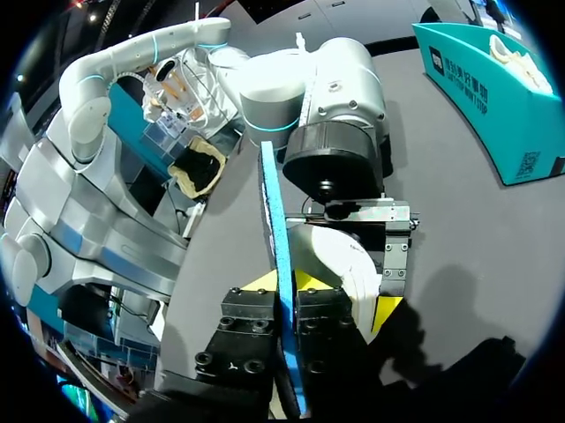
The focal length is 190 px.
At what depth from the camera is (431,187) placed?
0.600 ft

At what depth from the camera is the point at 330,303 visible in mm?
79

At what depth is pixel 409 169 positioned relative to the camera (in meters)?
0.214

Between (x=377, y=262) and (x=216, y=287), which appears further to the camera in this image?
(x=216, y=287)

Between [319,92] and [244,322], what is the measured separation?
21.8 cm

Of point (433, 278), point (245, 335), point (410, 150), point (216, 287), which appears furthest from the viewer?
point (216, 287)

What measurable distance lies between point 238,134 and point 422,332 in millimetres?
1223

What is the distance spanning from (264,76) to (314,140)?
17.2 centimetres

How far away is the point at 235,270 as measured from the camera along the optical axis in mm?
289

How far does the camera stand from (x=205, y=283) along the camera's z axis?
0.312 meters

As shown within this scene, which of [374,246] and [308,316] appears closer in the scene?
[308,316]

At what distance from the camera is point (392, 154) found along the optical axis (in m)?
0.242

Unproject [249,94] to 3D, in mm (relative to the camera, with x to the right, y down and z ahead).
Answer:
(-50, -146, 220)

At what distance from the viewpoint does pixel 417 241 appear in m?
0.165

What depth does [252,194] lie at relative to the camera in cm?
37.9

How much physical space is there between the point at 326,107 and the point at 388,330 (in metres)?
0.236

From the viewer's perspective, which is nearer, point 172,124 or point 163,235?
point 163,235

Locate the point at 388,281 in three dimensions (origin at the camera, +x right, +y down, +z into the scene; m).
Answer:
(0.079, 0.061, 0.120)

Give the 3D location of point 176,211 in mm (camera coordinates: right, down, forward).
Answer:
(-683, 56, 1018)

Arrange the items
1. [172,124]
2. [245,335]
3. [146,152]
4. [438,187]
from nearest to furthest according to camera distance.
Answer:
[245,335], [438,187], [146,152], [172,124]

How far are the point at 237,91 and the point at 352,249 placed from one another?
0.345 meters

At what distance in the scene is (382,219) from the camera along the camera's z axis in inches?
5.20

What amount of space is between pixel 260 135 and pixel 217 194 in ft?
0.785
